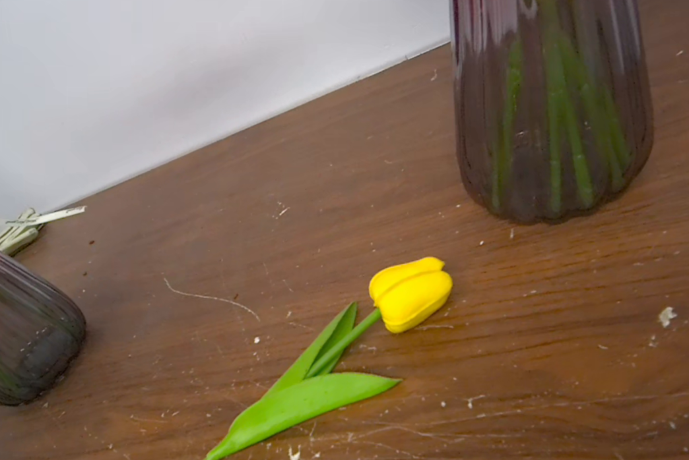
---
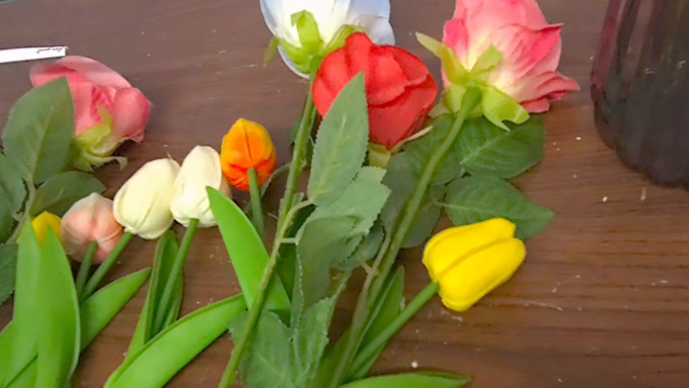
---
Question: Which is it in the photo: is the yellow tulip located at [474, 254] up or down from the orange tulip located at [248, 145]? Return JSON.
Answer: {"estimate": "down"}

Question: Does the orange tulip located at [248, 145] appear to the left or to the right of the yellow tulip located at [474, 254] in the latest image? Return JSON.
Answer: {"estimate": "left"}

